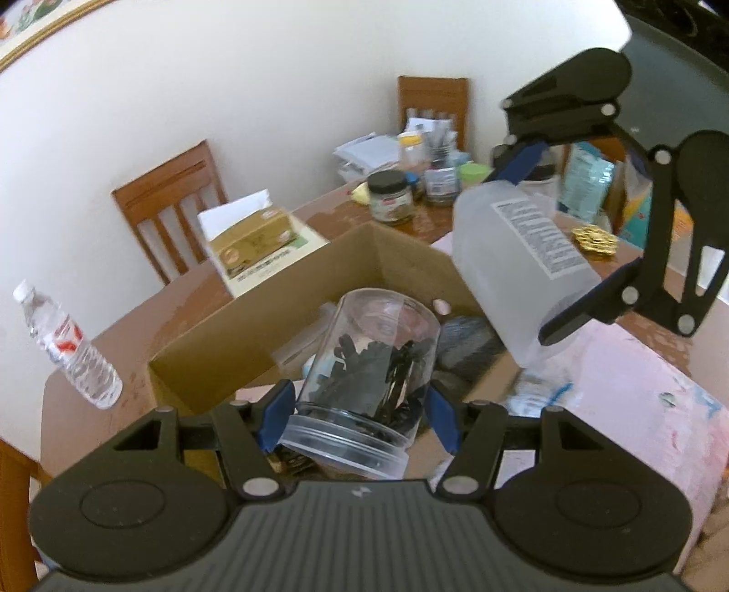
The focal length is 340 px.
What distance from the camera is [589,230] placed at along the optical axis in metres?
0.44

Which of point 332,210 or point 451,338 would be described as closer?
point 451,338

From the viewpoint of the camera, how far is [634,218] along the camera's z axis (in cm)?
69.8

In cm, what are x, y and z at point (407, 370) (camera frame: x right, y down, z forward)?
(2.0, 2.7, 14.4)

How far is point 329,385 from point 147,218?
1.17 meters

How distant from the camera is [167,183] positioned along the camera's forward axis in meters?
0.98

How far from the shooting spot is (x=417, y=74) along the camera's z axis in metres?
1.21

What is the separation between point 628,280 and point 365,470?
0.421 feet

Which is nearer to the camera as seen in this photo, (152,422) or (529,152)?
(152,422)

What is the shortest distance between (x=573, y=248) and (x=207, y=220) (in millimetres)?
538

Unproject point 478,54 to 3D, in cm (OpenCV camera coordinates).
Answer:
(42.9, -92.1, 93.2)

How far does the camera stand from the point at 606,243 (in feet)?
1.36

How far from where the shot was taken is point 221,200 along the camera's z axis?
1.11 metres

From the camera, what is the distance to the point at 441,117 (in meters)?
1.23

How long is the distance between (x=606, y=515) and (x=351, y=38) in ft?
5.12

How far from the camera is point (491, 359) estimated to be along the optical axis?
0.28m

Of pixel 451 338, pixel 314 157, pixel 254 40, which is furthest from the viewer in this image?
pixel 314 157

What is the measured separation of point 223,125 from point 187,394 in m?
1.07

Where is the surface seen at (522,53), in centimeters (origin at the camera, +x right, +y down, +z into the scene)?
(54.2, -84.8, 80.1)

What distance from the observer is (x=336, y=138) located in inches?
51.96

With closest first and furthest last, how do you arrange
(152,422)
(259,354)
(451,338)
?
1. (152,422)
2. (451,338)
3. (259,354)

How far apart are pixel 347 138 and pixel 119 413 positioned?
1.34 m

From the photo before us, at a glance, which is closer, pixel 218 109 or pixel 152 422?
pixel 152 422
